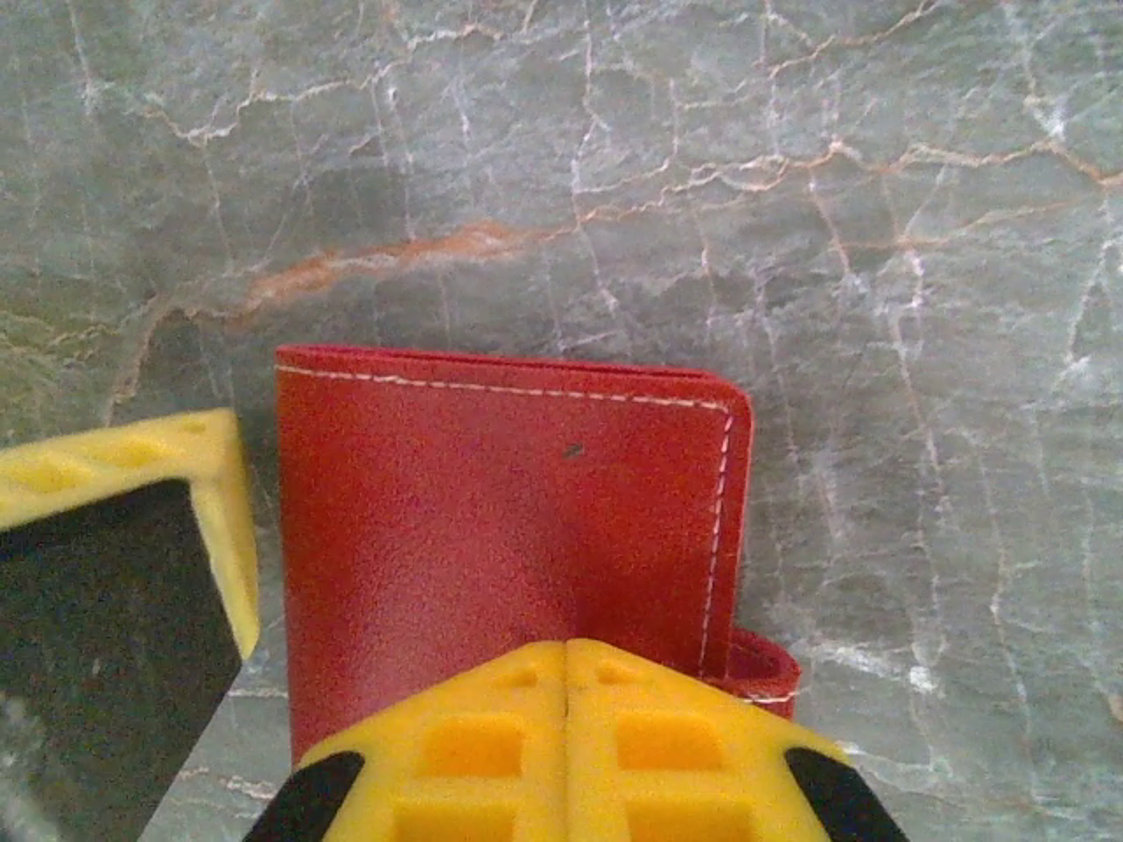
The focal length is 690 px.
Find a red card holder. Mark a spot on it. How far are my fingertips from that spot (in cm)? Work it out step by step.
Where the fingertips would meet: at (571, 673), depth ≈ 9.3 cm
Red card holder: at (481, 507), depth ≈ 9.7 cm
Ahead = object depth - fingertip depth = 9.7 - 9.3 = 0.4 cm
Right of the fingertips ≈ -1.3 cm
Down from the fingertips ≈ -2.2 cm
Total distance = √(ahead² + right² + down²) = √(0.4² + (-1.3)² + (-2.2)²) = 2.6 cm
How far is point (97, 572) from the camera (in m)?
0.077
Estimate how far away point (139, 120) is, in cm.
12.6
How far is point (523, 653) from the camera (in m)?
0.085
